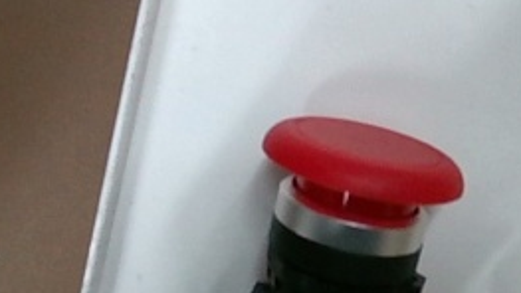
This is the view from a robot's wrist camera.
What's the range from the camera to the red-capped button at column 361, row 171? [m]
approx. 0.14 m
